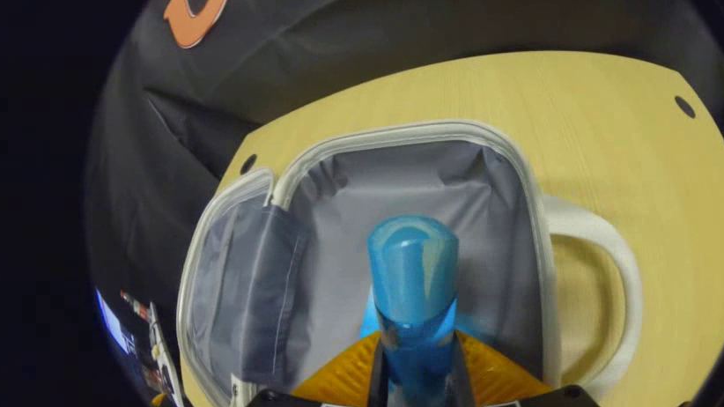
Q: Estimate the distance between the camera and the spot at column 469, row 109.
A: 36.5 cm
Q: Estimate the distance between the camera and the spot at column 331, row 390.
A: 8.4 cm
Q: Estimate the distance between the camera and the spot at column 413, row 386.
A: 11.3 cm
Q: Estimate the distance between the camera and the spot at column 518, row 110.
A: 32.4 cm
